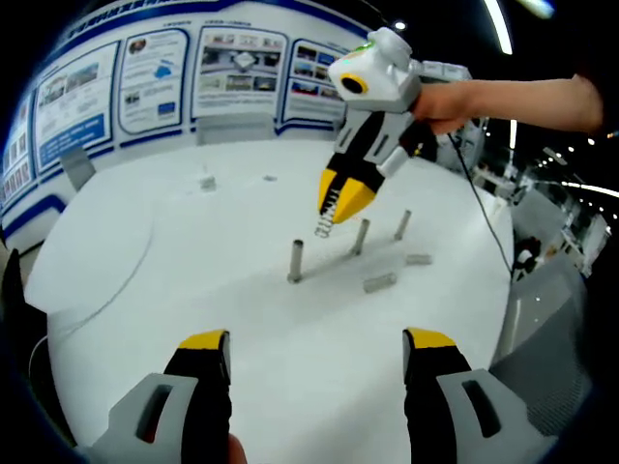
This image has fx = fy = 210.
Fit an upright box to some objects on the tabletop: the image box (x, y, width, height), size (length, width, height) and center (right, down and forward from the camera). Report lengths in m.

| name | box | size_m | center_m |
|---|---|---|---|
| metal peg | [287, 240, 17, 43] | [0.015, 0.012, 0.058] | [-0.015, 0.036, 0.236] |

